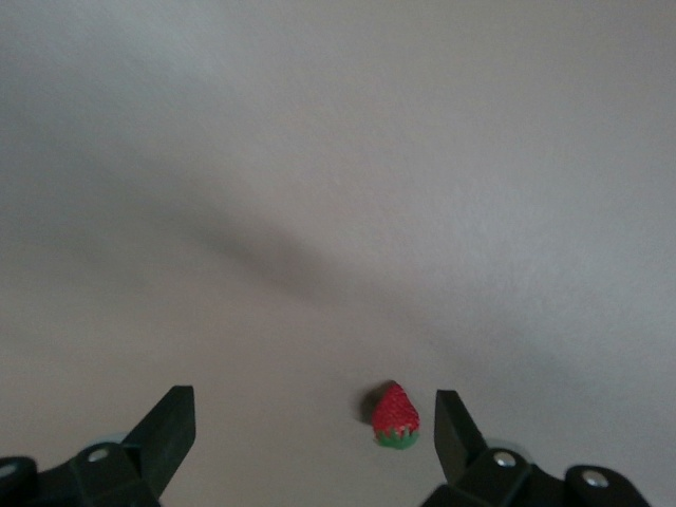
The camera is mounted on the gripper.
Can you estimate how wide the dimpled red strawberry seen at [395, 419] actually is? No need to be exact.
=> around 0.03 meters
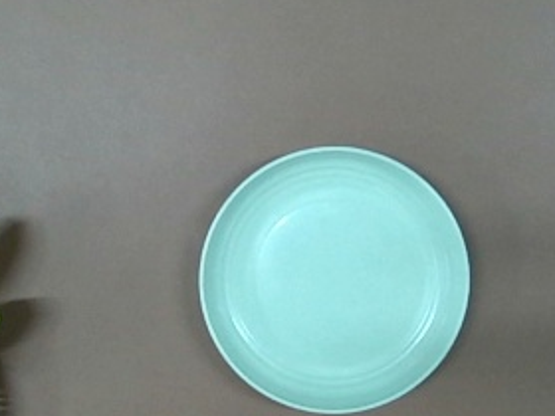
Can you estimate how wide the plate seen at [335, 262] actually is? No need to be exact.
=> around 0.20 meters
